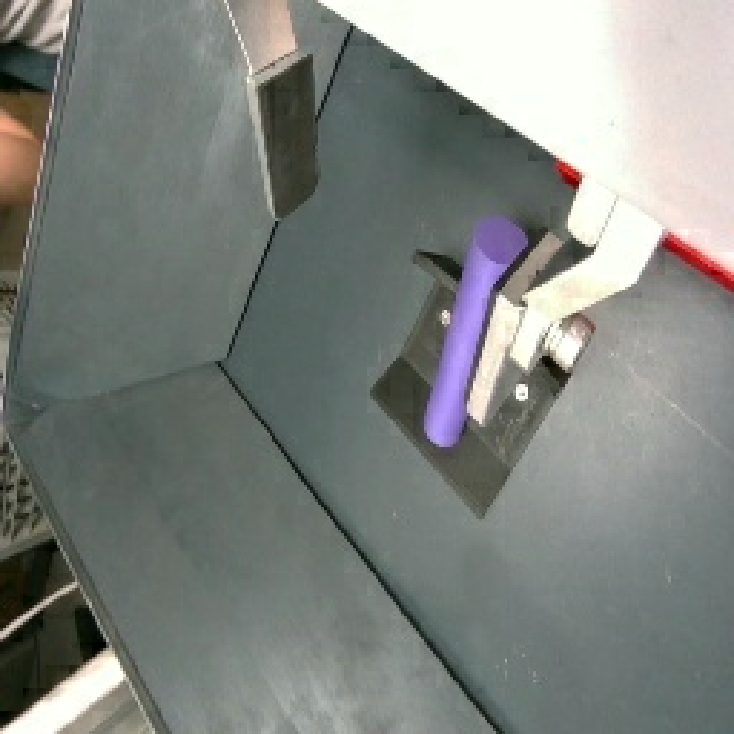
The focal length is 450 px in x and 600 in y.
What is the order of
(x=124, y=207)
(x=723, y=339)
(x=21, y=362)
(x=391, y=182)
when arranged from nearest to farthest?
(x=723, y=339) < (x=391, y=182) < (x=124, y=207) < (x=21, y=362)

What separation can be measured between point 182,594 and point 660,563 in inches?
16.08

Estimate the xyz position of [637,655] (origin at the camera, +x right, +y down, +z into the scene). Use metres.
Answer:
(0.209, 0.162, 0.332)

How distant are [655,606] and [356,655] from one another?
0.795ft

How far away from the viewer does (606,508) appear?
0.334 metres

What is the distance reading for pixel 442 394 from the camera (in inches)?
12.86

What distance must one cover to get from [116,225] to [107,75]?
0.335ft

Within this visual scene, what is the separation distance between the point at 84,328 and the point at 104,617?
0.225 metres

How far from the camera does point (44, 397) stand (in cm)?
50.2

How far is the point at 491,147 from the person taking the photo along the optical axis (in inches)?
13.94

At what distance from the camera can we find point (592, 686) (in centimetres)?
35.0

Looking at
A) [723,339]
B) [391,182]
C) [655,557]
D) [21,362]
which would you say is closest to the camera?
[723,339]

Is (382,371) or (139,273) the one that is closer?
(382,371)

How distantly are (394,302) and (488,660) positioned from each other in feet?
0.829

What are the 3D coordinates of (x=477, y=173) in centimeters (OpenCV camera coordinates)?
(9.6, -11.8, 36.1)

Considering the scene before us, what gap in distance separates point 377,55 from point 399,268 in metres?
0.143

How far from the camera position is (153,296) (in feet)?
1.553

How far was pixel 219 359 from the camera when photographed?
0.525 meters

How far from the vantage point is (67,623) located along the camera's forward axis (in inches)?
74.61

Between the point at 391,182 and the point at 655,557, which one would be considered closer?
the point at 655,557

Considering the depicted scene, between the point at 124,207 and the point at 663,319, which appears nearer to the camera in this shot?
the point at 663,319

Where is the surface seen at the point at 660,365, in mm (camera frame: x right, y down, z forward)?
(211, -1, 310)

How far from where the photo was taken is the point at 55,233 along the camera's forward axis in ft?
1.427
